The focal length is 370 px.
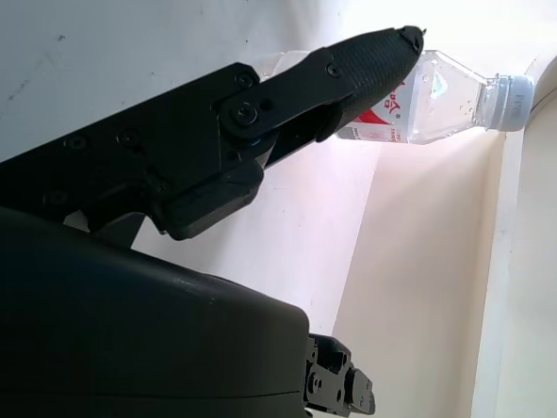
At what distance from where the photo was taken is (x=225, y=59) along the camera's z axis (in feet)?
0.763

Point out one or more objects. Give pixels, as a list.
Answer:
- bottle [446, 103]
- white table [89, 56]

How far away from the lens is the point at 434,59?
0.230 m

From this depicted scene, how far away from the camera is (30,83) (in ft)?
0.444

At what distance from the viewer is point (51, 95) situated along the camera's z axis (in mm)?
142

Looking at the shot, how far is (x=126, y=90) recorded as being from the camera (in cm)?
17.2
